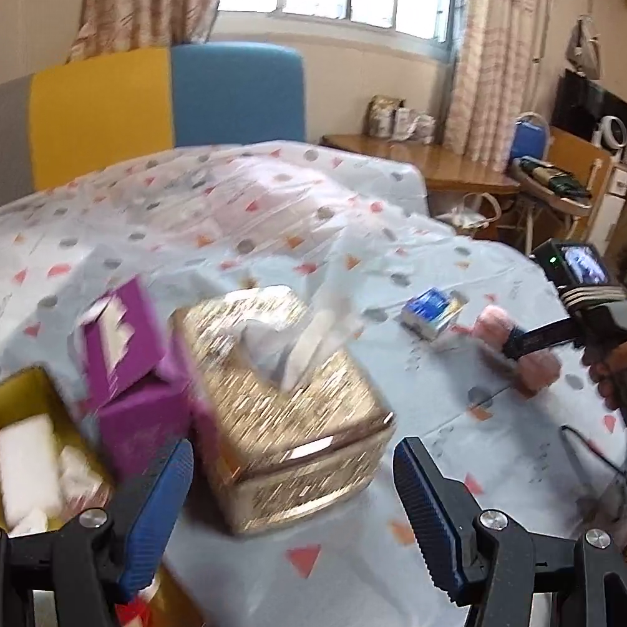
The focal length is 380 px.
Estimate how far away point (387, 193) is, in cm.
86.2
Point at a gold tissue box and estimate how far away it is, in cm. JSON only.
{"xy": [282, 456], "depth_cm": 21.6}
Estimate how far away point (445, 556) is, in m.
0.069
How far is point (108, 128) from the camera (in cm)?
79.0
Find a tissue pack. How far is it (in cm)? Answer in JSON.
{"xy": [136, 378], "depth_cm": 20.3}
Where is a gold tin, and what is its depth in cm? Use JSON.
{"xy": [22, 403], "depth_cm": 30.8}
